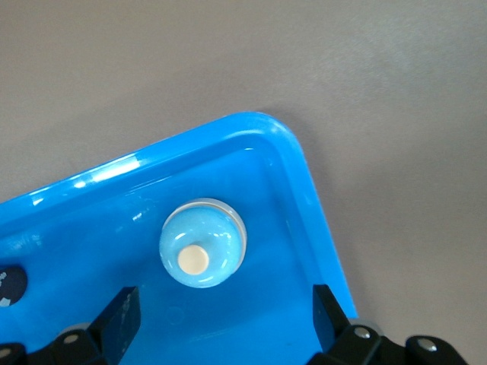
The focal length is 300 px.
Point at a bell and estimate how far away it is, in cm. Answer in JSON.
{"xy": [203, 244], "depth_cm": 19.1}
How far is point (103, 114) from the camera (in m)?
0.223
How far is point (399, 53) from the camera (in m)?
0.203
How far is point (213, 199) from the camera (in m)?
0.224
